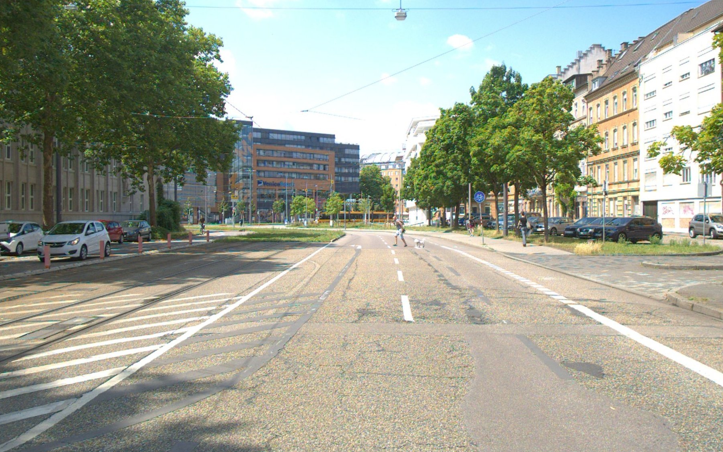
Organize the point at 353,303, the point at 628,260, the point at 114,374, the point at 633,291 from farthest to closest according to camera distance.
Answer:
1. the point at 628,260
2. the point at 633,291
3. the point at 353,303
4. the point at 114,374

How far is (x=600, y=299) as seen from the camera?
43.3 ft

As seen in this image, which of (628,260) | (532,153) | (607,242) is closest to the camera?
(628,260)

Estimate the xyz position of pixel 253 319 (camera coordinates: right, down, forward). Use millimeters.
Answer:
(-1689, 1393, 10243)

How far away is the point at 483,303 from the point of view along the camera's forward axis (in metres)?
12.3

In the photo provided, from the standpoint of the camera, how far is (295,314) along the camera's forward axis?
1078cm

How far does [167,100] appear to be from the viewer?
32.7 m

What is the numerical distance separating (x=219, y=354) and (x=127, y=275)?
12485 mm

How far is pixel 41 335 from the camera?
8949 mm

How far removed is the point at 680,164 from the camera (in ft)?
49.8

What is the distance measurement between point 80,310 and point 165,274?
24.4 ft

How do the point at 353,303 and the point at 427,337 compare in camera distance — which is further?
the point at 353,303

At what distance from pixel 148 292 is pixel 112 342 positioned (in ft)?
20.0

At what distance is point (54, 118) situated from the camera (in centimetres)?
3498

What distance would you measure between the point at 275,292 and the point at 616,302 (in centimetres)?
699

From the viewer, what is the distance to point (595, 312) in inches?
442

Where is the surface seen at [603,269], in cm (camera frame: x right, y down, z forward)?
(806, 138, 2152)

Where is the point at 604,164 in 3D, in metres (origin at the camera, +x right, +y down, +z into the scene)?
(26.54, -6.38, 70.48)

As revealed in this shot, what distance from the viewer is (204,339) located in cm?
849

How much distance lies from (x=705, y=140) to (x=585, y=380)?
32.7 feet

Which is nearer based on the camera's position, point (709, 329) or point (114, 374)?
point (114, 374)

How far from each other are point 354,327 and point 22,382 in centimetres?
439
